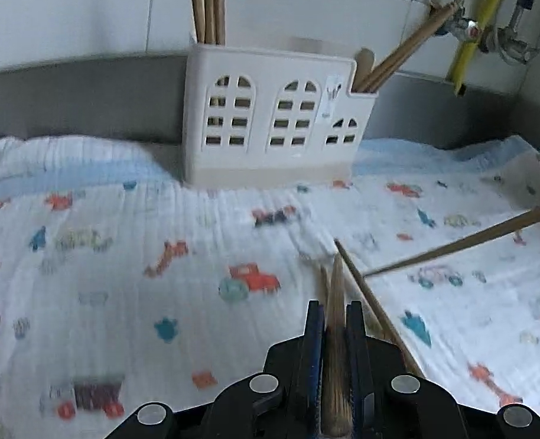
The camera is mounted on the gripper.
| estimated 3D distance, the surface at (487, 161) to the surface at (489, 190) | 7.7 cm |
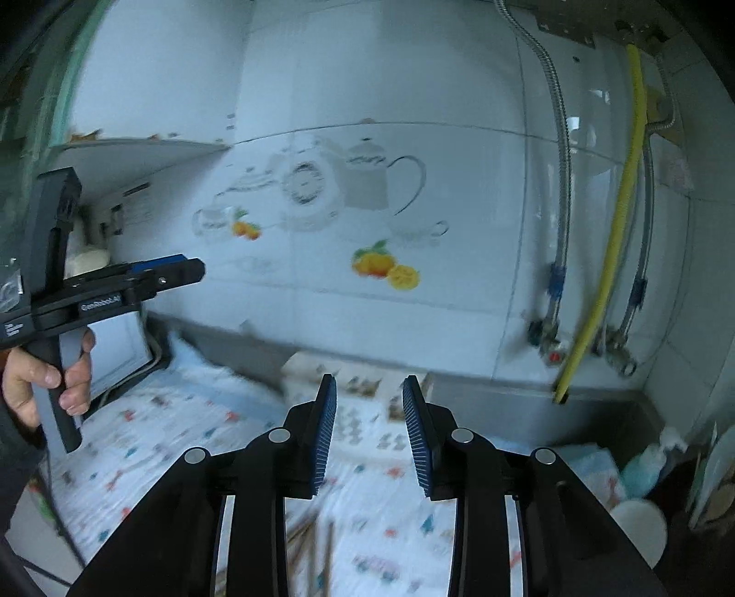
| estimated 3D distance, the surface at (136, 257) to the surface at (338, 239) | 60.4 cm |
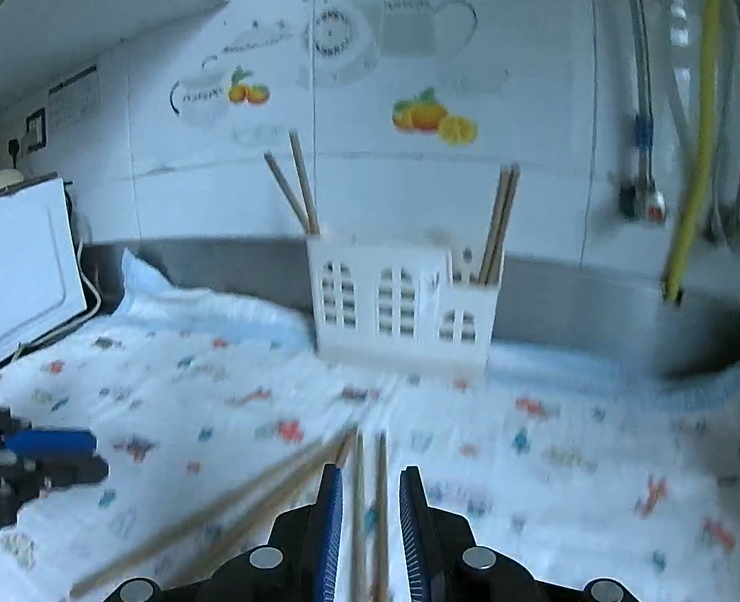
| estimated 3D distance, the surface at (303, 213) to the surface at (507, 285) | 24.3 cm |
